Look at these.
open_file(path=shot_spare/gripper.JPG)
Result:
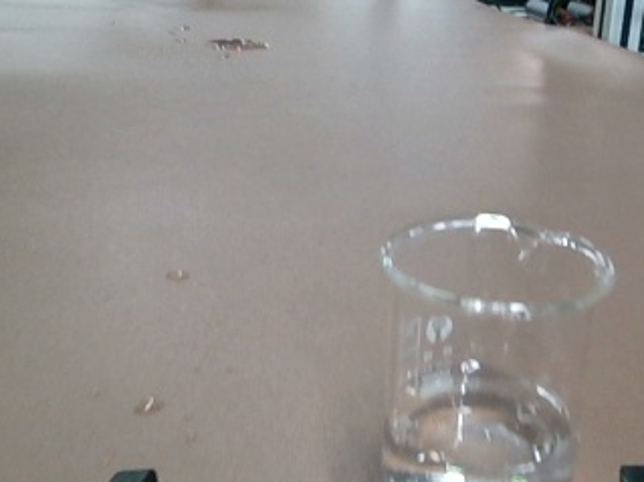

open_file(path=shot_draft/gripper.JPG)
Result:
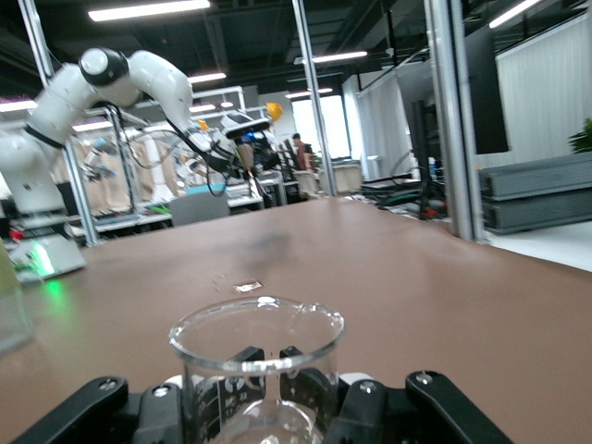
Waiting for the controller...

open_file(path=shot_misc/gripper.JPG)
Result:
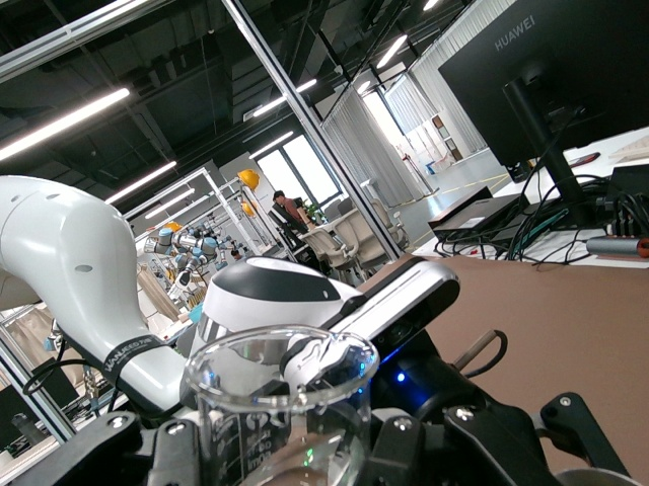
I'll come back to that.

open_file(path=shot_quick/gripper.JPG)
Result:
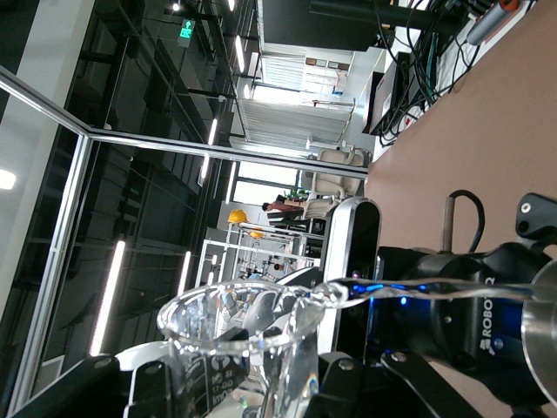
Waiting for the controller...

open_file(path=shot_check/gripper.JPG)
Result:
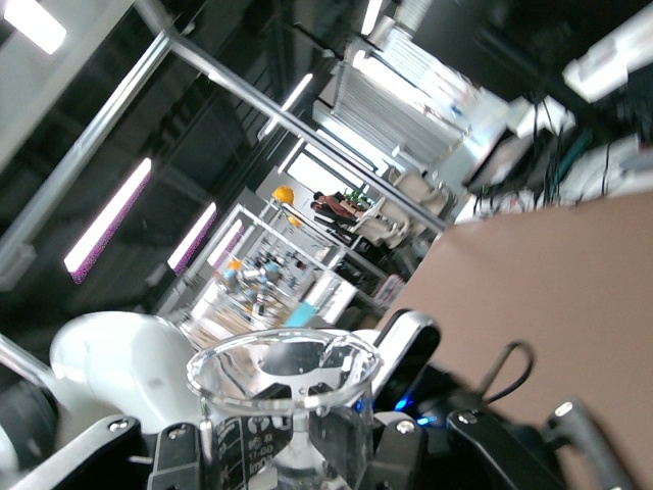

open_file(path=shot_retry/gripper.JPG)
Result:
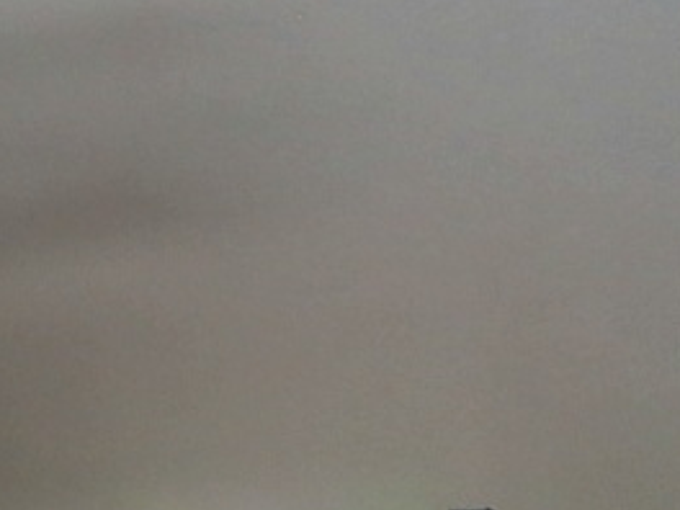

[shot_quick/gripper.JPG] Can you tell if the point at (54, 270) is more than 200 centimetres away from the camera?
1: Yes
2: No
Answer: 2: No
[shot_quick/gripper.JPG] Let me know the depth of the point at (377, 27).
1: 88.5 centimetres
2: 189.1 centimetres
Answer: 1: 88.5 centimetres
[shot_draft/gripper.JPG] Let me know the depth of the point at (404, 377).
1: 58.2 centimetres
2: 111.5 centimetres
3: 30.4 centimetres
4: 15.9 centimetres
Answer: 3: 30.4 centimetres
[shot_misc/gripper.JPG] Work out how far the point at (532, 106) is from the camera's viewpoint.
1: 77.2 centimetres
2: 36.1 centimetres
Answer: 1: 77.2 centimetres
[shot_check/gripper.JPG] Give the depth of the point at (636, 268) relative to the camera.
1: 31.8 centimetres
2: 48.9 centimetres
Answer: 2: 48.9 centimetres
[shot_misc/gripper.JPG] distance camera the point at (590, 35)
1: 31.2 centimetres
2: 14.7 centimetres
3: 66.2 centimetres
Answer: 3: 66.2 centimetres
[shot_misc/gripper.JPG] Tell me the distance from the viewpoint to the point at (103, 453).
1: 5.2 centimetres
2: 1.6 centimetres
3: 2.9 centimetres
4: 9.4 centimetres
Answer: 4: 9.4 centimetres
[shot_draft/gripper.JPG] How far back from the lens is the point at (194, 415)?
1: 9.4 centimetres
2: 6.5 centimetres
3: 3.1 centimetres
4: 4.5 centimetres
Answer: 1: 9.4 centimetres
